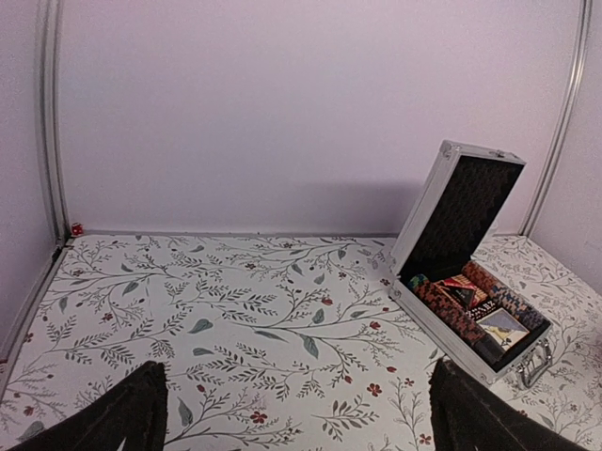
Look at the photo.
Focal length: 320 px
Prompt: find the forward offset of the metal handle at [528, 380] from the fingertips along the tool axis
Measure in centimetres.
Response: About 13.3 cm.

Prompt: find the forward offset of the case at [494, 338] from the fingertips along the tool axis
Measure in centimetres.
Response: About 18.4 cm.

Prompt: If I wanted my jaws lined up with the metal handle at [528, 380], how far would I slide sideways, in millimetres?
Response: 307 mm right.

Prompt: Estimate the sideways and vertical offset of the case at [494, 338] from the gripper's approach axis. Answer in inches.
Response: 10.0 in right, then 7.8 in down.

